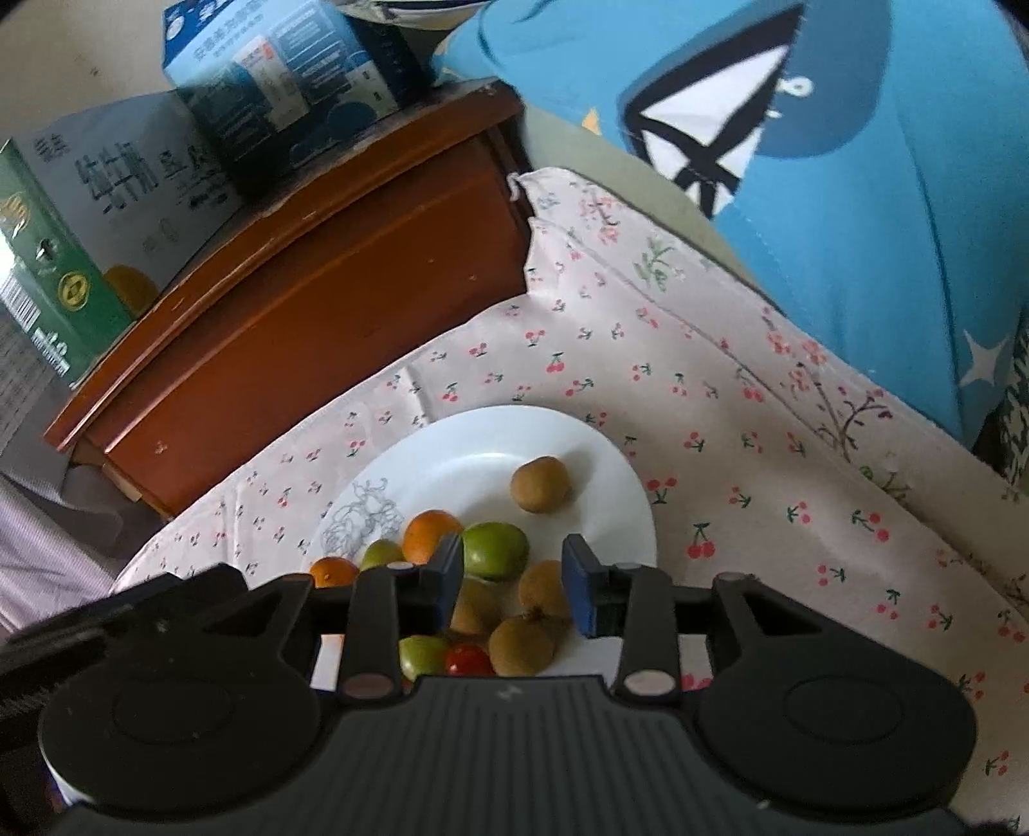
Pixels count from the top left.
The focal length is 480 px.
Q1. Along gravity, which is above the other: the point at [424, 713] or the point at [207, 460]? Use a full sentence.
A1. The one that's higher is the point at [424, 713].

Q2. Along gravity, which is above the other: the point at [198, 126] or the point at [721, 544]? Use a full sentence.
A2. Of the point at [198, 126] and the point at [721, 544], the point at [198, 126] is higher.

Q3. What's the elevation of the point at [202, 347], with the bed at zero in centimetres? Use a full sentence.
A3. Measured up from the bed, the point at [202, 347] is at 11.4 centimetres.

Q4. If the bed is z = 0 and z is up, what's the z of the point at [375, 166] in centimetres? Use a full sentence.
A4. The point at [375, 166] is 15.2 centimetres above the bed.

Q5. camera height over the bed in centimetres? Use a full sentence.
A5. The camera is 20.7 centimetres above the bed.

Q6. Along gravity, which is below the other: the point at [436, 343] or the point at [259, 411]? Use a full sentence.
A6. Of the point at [436, 343] and the point at [259, 411], the point at [436, 343] is lower.

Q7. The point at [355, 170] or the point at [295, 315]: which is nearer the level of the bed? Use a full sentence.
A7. The one that's lower is the point at [295, 315].

